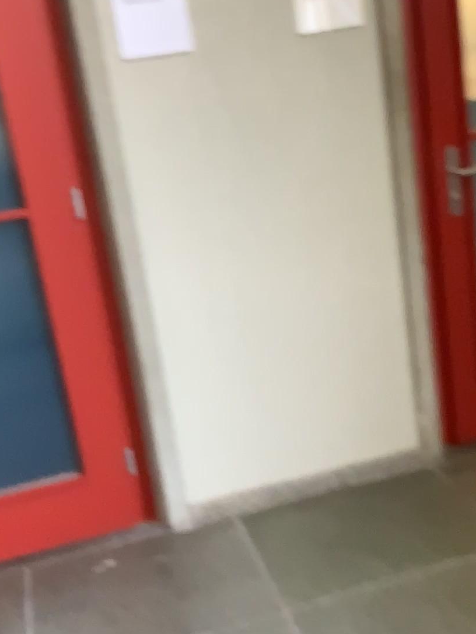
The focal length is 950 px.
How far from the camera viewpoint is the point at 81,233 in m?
2.97

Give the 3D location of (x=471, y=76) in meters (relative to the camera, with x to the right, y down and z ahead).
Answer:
(0.77, -0.80, 3.14)

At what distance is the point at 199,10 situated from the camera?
9.21 feet

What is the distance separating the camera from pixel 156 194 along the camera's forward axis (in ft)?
9.50

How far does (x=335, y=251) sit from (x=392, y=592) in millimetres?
1096

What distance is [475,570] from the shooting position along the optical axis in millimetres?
2641

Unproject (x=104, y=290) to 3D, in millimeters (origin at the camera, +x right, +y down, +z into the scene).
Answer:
(-421, -82, 3013)

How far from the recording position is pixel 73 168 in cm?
293

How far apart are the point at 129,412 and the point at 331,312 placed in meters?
0.74

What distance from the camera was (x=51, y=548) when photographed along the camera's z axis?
312cm

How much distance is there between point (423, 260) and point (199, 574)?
4.18ft

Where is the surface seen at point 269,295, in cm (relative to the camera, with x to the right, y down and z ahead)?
(10, -7, 306)

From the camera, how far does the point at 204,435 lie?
3118 millimetres

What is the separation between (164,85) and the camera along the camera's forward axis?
9.29ft

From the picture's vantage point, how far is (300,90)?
2940 mm
